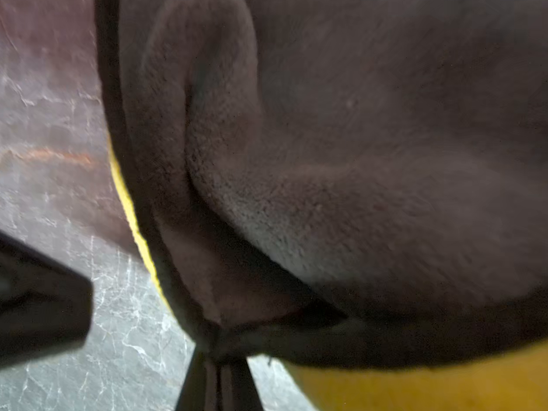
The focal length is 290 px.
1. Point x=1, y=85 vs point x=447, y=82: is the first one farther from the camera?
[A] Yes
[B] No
[A] Yes
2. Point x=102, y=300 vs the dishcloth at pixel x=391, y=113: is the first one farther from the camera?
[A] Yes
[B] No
[A] Yes
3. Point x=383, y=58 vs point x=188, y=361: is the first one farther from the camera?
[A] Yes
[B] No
[B] No
